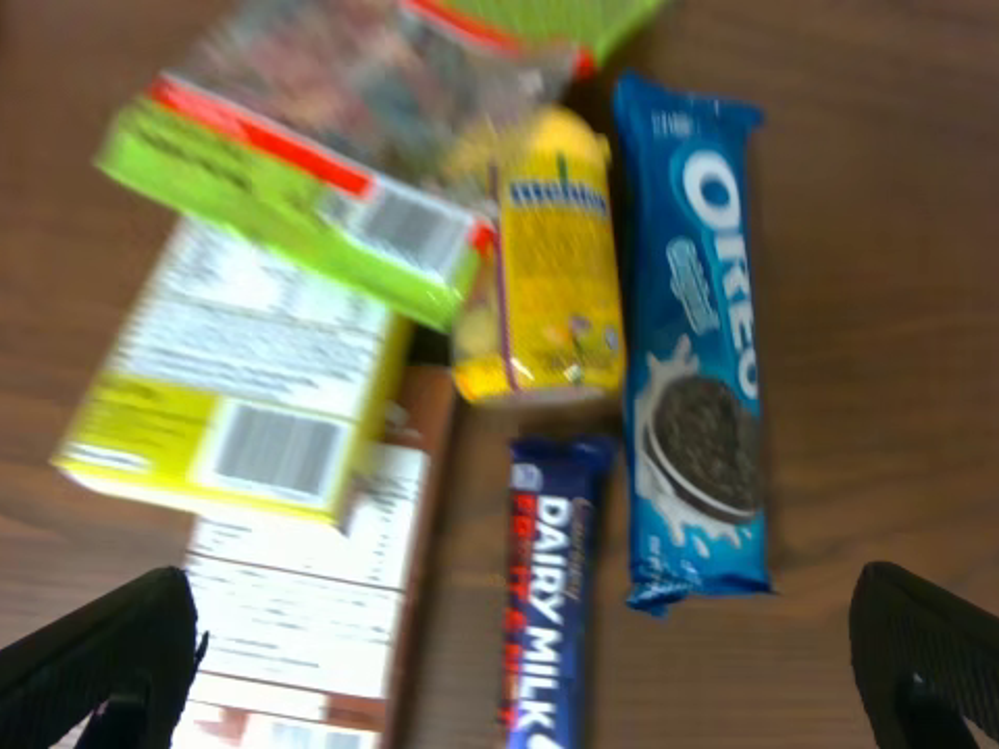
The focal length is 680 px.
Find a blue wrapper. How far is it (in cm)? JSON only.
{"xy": [692, 392], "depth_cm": 21.5}
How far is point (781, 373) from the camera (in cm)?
25.6
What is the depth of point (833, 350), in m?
0.257
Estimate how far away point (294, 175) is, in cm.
21.8
